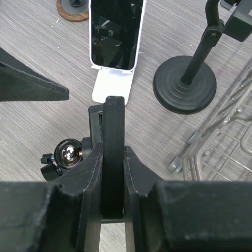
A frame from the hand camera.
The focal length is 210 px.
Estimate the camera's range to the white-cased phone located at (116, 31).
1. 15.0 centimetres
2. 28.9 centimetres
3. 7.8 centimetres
2
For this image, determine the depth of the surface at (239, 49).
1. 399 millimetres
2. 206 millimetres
1
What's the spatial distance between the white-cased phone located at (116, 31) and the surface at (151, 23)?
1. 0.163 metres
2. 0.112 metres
1
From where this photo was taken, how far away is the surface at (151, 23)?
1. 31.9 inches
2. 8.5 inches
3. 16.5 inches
3
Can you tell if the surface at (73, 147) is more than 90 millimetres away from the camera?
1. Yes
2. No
1
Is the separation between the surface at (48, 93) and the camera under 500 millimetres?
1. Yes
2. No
1
